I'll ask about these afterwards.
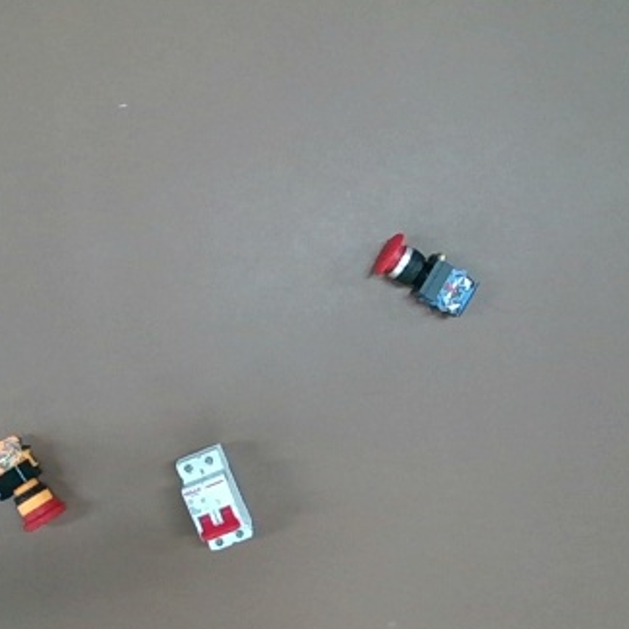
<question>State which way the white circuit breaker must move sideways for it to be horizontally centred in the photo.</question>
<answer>right</answer>
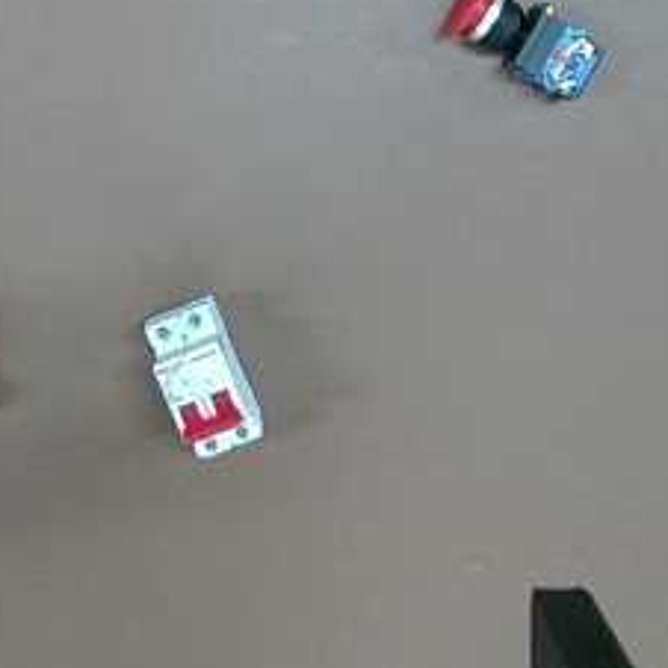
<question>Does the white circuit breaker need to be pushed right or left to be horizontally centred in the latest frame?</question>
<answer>right</answer>
